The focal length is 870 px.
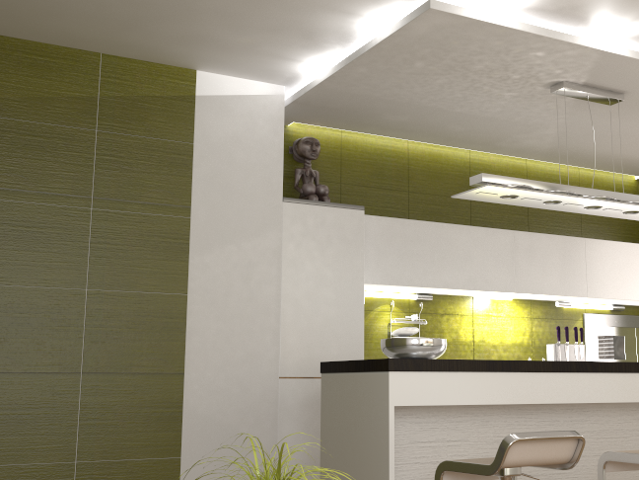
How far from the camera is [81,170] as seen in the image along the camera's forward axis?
4.58m

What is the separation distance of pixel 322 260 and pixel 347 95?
38.0 inches

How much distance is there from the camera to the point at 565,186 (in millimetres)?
4603

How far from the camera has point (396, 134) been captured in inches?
229

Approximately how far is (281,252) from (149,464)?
1.33 m

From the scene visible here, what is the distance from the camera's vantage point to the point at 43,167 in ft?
14.8

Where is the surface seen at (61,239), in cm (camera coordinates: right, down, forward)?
(-129, 0, 449)

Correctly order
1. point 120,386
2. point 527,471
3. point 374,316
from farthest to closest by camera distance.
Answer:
point 374,316
point 120,386
point 527,471

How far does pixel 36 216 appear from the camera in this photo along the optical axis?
14.6ft

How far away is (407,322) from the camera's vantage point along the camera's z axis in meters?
5.75

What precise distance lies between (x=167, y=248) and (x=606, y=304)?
11.9 feet

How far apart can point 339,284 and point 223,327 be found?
753 millimetres

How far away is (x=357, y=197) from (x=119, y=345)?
197 centimetres

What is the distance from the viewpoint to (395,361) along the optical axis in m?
3.67

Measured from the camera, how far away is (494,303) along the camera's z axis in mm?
6171

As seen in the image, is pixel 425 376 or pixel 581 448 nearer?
pixel 581 448

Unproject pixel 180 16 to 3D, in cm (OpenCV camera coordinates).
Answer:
(-66, -107, 421)

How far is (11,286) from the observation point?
14.3 ft

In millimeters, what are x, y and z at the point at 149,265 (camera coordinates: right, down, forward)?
(-886, 130, 4661)

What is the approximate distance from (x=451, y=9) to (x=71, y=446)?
109 inches

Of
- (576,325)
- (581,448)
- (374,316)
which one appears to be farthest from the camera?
(576,325)

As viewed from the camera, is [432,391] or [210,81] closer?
[432,391]

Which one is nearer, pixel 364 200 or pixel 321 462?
pixel 321 462
